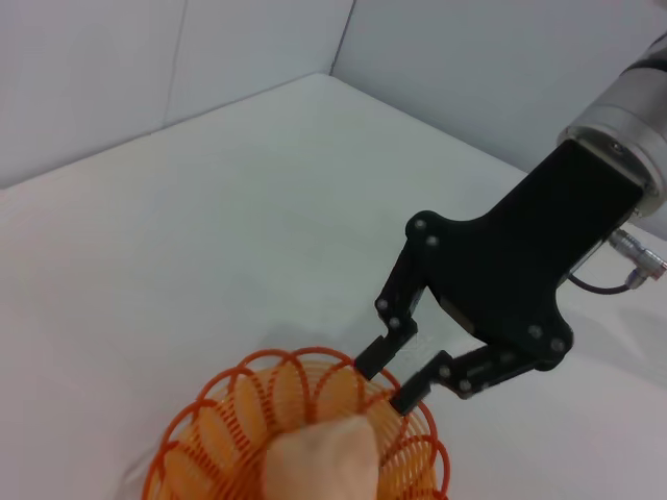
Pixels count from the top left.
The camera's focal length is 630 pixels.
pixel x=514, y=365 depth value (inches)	10
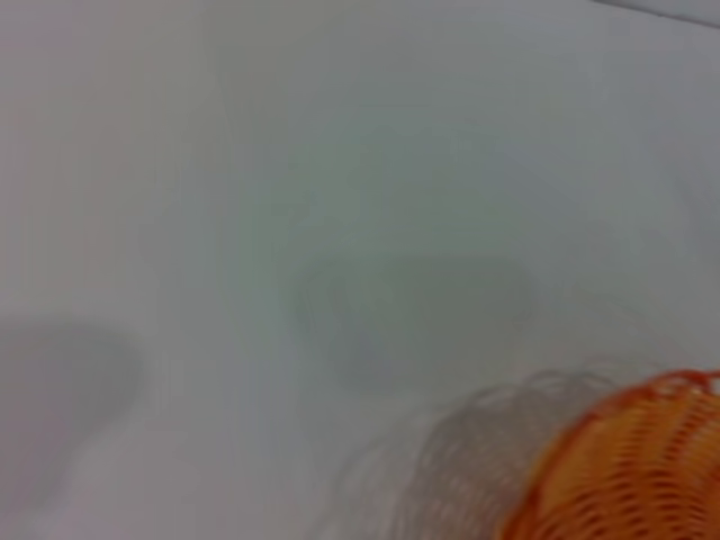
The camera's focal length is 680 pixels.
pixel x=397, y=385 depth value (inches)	9
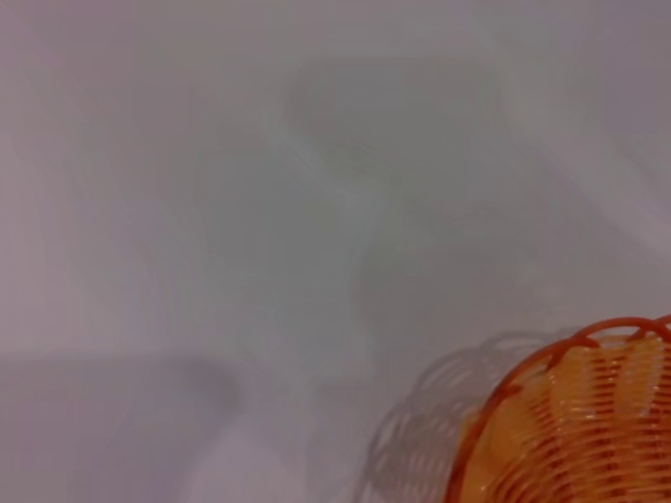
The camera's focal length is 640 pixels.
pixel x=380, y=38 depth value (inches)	12
